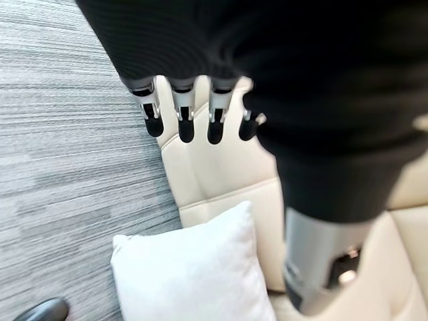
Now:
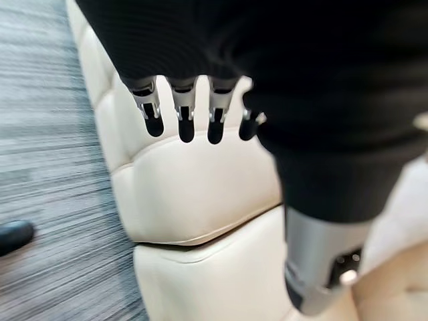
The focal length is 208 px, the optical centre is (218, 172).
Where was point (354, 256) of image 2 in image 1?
on the gripper
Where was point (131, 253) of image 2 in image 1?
hidden
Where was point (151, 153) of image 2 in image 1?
[237, 197]
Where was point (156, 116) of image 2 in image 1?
on the gripper
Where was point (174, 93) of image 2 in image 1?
on the gripper
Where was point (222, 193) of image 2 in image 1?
hidden
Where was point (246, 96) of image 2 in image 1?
on the gripper
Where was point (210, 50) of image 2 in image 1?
on the gripper
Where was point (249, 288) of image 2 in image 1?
out of view
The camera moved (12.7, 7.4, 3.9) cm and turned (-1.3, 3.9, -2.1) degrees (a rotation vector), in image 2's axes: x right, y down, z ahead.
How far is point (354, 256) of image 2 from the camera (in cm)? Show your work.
Match in image 1: it moves with the camera, so can't triangulate
Depth by eye ≈ 6.7 cm
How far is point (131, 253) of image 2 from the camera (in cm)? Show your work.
Match in image 1: hidden, so can't triangulate
Depth by eye ≈ 59.8 cm
